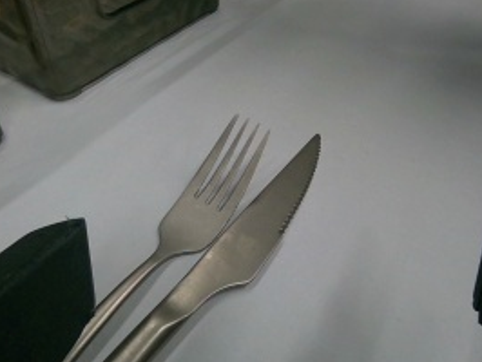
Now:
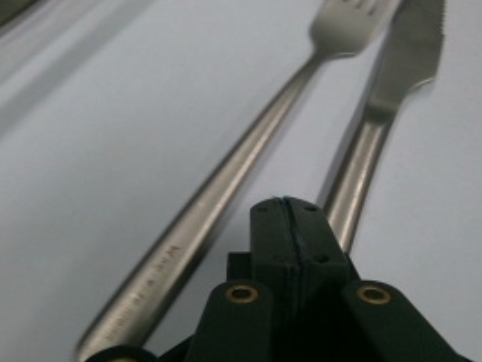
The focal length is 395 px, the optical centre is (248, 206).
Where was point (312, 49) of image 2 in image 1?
[156, 247]
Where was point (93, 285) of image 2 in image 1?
out of view
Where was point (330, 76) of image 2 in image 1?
[165, 277]
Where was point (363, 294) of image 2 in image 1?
on the gripper
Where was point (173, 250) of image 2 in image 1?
out of view
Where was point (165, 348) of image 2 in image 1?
out of view
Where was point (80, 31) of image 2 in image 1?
out of view
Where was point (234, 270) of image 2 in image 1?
on the gripper
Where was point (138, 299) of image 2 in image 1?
out of view
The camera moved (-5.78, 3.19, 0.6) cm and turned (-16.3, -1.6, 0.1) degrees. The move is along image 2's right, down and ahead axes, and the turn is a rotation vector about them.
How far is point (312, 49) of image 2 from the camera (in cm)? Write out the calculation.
Same point in image 1: (156, 247)
Lens distortion: small
Without the rotation = (156, 247) rotated by (16.3, 1.6, -0.1) degrees = (167, 134)
Shift in x = 167 - 312 = -145 px
Pixels from centre = 167 - 248 = -81 px
Depth = (focal length * move right - pixels from centre * move ahead) / shift = (395 * (-5.78) - (-81) * 0.6) / (-145) = (-2283.1 - (-48.6)) / (-145) = -2234.5 / (-145) = 15.4 cm
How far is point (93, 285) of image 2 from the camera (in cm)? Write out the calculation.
Same point in image 1: out of view, so can't triangulate
Depth: about 10.9 cm
